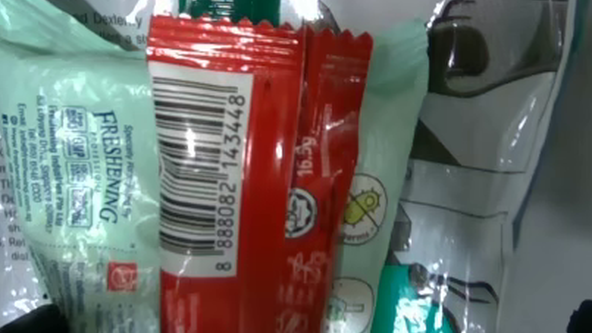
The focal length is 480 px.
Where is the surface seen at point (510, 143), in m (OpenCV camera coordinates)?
(0.042, -0.005, 0.090)

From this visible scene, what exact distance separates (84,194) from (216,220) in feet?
0.081

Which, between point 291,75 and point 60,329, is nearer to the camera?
point 291,75

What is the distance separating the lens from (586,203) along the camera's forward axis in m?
0.108

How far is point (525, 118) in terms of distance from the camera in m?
0.089

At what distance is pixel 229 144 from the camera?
0.071 m

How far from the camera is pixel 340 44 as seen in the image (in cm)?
7.2

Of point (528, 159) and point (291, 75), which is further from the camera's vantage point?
point (528, 159)

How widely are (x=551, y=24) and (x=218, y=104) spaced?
6.2 centimetres

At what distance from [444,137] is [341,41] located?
31mm

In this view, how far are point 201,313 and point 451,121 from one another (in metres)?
0.056

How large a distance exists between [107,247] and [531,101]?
81mm

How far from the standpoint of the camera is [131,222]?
80 mm

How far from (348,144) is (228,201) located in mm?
21

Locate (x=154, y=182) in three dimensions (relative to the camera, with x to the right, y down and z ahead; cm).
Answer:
(-2.3, 0.3, 7.8)

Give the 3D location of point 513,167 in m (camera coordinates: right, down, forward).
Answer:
(0.043, 0.000, 0.091)

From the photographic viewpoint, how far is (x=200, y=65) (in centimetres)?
7.0

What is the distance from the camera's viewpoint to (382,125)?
0.266 feet

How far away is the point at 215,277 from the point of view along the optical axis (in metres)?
0.077

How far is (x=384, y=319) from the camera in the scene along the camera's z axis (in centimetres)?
10.1
